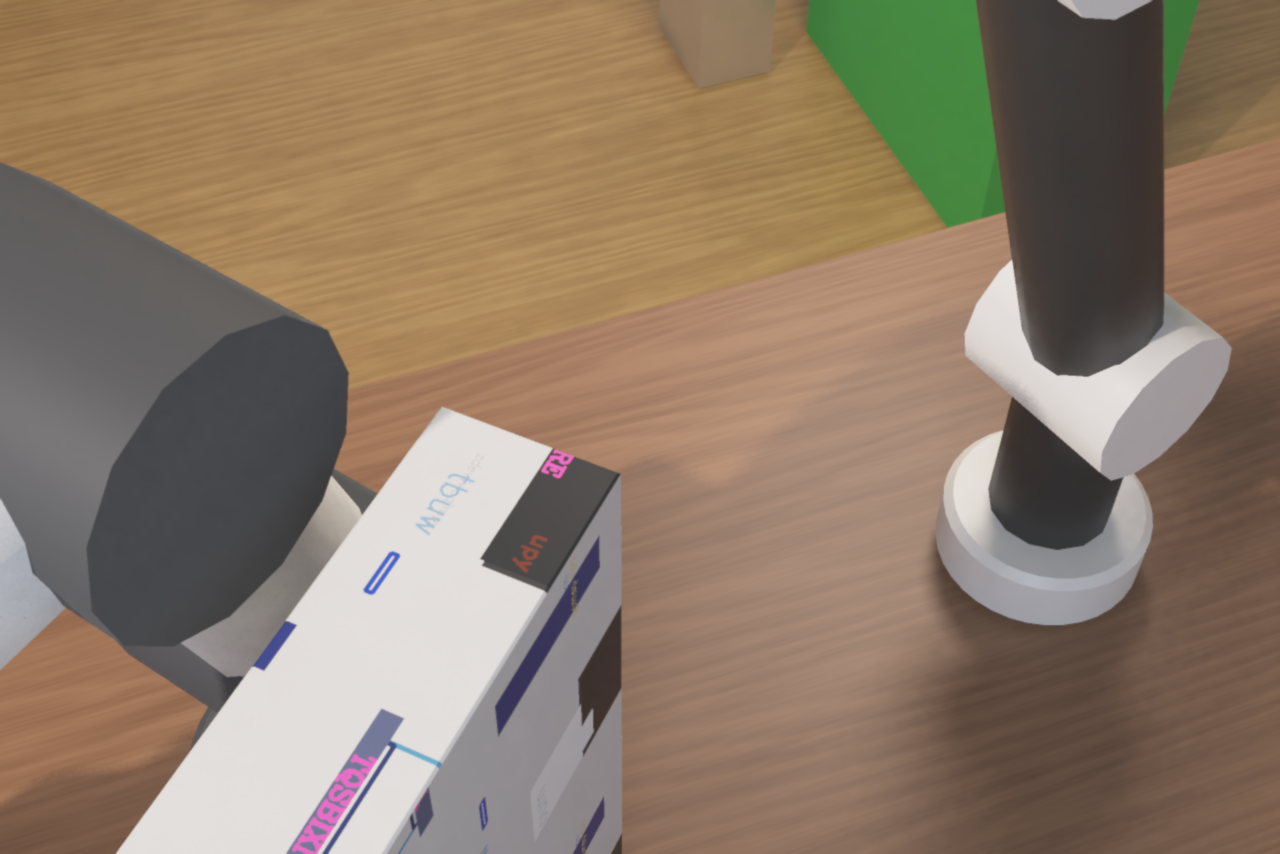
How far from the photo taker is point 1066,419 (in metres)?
0.692

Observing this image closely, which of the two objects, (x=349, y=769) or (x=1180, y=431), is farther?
(x=1180, y=431)

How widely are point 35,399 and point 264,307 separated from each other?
6.1cm

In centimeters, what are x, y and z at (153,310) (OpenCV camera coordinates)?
(-12.1, -2.9, 42.6)

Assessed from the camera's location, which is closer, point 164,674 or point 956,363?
point 164,674

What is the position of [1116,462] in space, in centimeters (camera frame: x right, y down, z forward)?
(19.4, 1.4, 70.0)

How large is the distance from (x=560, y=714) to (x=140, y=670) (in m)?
0.349

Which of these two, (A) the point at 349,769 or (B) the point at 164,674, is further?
(B) the point at 164,674

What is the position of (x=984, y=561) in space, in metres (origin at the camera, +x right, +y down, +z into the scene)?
(0.156, 0.061, 0.775)

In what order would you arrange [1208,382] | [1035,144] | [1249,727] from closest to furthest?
[1035,144] < [1208,382] < [1249,727]

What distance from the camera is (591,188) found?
1931 mm

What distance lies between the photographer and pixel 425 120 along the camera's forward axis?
2006mm

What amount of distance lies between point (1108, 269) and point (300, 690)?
1.116 feet

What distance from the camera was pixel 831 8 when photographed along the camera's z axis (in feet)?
6.633

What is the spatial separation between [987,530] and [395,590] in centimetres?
41.0

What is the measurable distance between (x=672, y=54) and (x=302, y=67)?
0.447m

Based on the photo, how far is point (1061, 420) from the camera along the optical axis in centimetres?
69.6

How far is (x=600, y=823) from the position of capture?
1.914 ft

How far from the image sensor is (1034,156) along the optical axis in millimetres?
563

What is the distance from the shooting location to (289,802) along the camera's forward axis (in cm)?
39.8

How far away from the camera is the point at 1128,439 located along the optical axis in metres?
0.691

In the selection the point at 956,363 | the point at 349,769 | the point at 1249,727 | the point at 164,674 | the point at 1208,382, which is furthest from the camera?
the point at 956,363

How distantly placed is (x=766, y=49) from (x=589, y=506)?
1.656m
